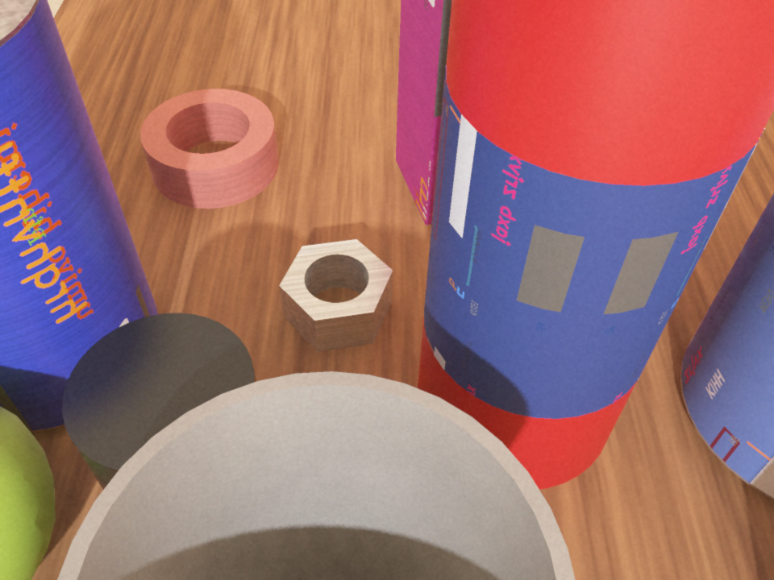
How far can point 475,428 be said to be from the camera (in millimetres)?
133

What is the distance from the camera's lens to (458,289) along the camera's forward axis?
16.1 centimetres

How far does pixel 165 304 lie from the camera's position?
25.0cm

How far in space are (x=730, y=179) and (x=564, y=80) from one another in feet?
0.132

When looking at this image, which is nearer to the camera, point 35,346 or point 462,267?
point 462,267

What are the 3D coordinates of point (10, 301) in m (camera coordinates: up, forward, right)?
(-0.003, 0.174, -0.090)

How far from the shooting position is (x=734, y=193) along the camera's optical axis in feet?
0.956

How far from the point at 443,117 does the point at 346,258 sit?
0.106 meters

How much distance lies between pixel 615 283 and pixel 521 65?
48 mm

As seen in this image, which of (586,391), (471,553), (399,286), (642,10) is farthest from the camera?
(399,286)

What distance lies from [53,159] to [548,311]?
0.371 feet

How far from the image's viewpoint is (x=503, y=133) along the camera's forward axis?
12.4cm

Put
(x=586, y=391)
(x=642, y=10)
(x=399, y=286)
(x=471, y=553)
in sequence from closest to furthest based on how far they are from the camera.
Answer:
(x=642, y=10) → (x=471, y=553) → (x=586, y=391) → (x=399, y=286)

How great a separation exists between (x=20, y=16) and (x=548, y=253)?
11.3 centimetres

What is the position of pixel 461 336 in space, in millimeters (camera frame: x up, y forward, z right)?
(-11, 170, 17)

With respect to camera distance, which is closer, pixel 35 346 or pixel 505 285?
pixel 505 285

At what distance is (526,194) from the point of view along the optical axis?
0.129 meters

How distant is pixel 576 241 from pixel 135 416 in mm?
96

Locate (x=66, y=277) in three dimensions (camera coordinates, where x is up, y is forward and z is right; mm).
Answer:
(3, 181, -79)

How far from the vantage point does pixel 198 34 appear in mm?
361

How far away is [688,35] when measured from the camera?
10.1 centimetres

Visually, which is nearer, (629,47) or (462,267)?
(629,47)

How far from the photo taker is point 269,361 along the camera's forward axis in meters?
0.236
